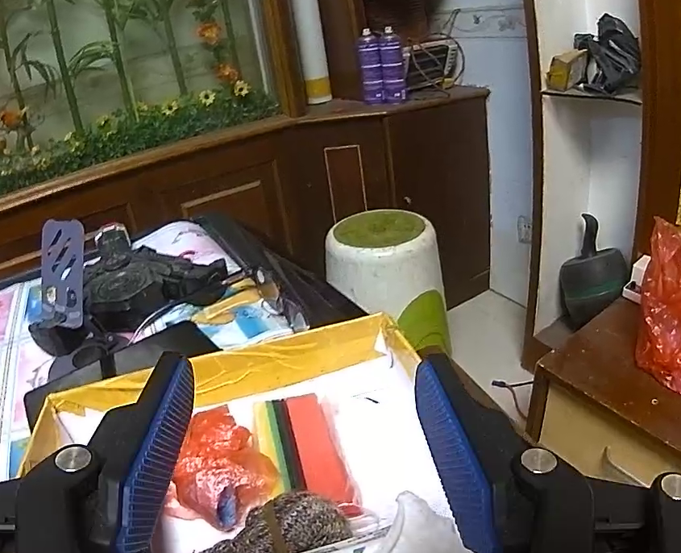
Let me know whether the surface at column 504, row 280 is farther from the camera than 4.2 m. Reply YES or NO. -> NO.
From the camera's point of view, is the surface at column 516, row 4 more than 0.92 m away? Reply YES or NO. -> YES.
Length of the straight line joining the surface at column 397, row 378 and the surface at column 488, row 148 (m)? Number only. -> 1.42
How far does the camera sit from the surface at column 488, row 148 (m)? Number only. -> 1.56
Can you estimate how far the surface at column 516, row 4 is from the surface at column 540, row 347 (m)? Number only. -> 1.00
